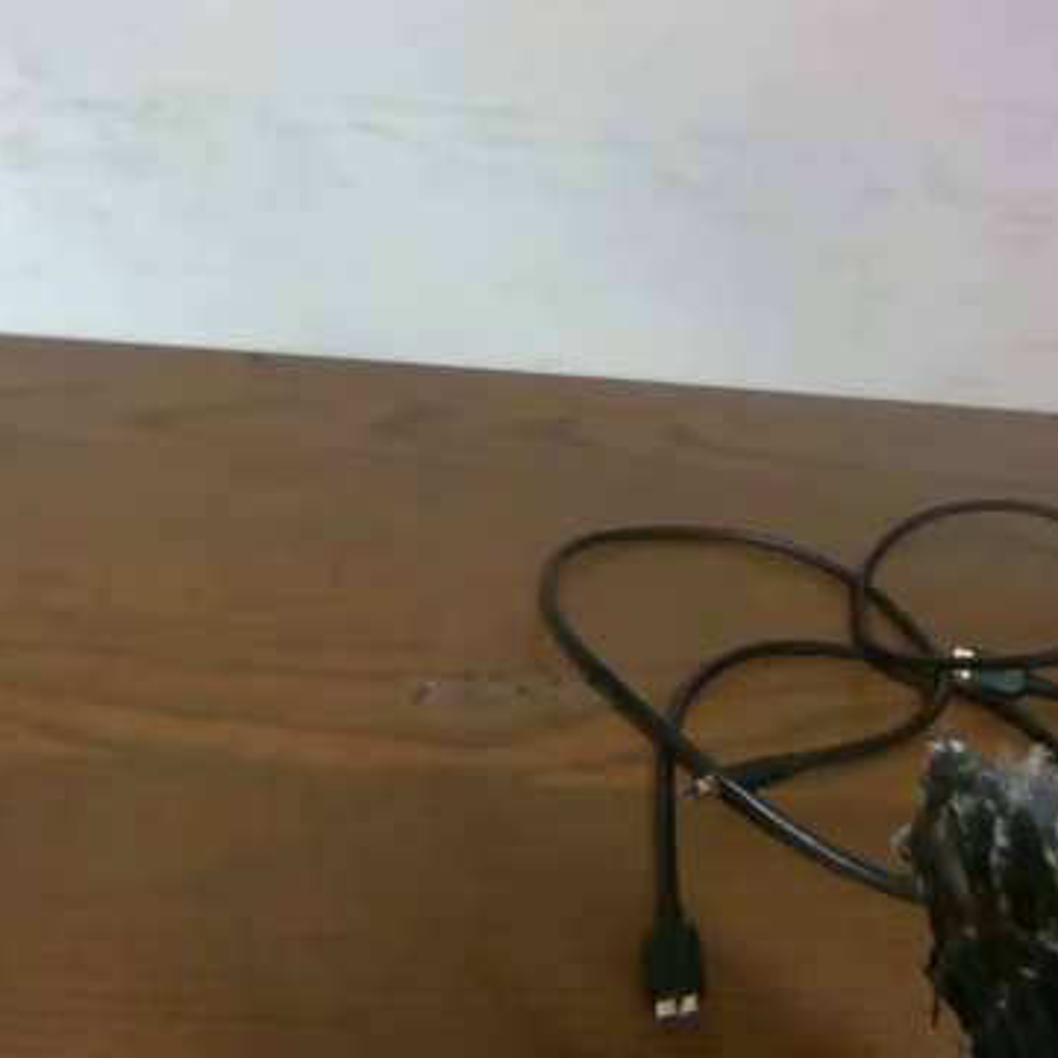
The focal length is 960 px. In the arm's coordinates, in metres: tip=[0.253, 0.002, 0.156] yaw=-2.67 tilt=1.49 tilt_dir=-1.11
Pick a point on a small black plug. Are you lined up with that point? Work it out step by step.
Small black plug: pixel (674, 950)
Going straight down, the gripper lands: below the image
Error right in the image ≈ 0.086 m
Error up in the image ≈ 0.111 m
Image right, in the arm's axes = (cos(yaw), sin(yaw)) = (cos(-2.67), sin(-2.67)) = (-0.891, -0.454)
Image up, in the arm's axes = (-sin(yaw), cos(yaw)) = (0.454, -0.891)
Move = error right * image right + error up * image up = 0.086 * (-0.891, -0.454) + 0.111 * (0.454, -0.891) = (-0.026, -0.138) m
New position = tip + move = (0.253, 0.002) + (-0.026, -0.138) = (0.227, -0.136) m
Length of the move = sqrt((-0.026)^2 + (-0.138)^2) = 0.140 m
Lined up (within 0.02 m)? 0.140 >= 0.02, so no
